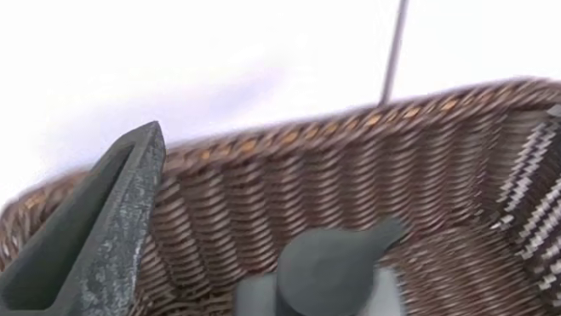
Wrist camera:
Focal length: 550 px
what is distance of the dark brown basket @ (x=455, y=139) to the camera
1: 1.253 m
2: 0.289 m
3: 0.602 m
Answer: 2
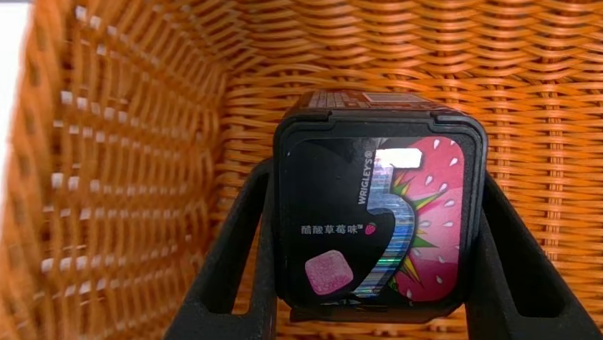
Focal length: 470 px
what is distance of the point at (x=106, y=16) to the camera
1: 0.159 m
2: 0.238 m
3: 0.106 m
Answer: 1
